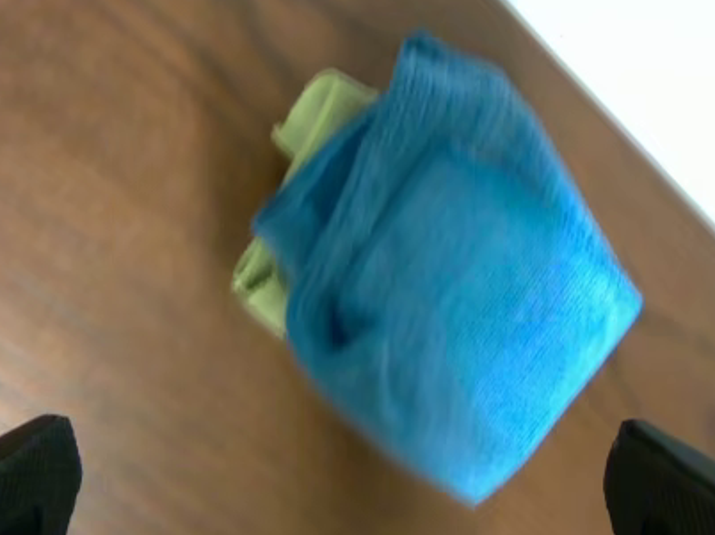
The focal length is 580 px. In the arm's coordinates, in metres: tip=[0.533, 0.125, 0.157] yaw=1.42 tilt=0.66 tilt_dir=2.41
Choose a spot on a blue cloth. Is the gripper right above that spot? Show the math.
Blue cloth: at (465, 299)
Where the gripper would land: (184, 352)
Error right in the picture ≈ 0.090 m
Error up in the picture ≈ 0.024 m
Picture right, in the arm's axes = (cos(yaw), sin(yaw)) = (cos(1.42), sin(1.42)) = (0.150, 0.989)
Picture up, in the arm's axes = (-sin(yaw), cos(yaw)) = (-0.989, 0.150)
Move = error right × picture right + error up × picture up = 0.090 × (0.150, 0.989) + 0.024 × (-0.989, 0.150) = (-0.010, 0.093) m
Goal = tip + move = (0.533, 0.125) + (-0.010, 0.093) = (0.523, 0.218) m
Distance to move = √((-0.010)² + 0.093²) = 0.094 m
Lined up (within 0.02 m)? 0.094 ≥ 0.02, so no
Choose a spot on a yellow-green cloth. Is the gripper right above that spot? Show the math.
Yellow-green cloth: at (335, 98)
Where the gripper would land: (184, 352)
Error right in the picture ≈ 0.053 m
Error up in the picture ≈ 0.106 m
Picture right, in the arm's axes = (cos(yaw), sin(yaw)) = (cos(1.42), sin(1.42)) = (0.150, 0.989)
Picture up, in the arm's axes = (-sin(yaw), cos(yaw)) = (-0.989, 0.150)
Move = error right × picture right + error up × picture up = 0.053 × (0.150, 0.989) + 0.106 × (-0.989, 0.150) = (-0.097, 0.068) m
Goal = tip + move = (0.533, 0.125) + (-0.097, 0.068) = (0.436, 0.193) m
Distance to move = √((-0.097)² + 0.068²) = 0.118 m
Lined up (within 0.02 m)? 0.118 ≥ 0.02, so no
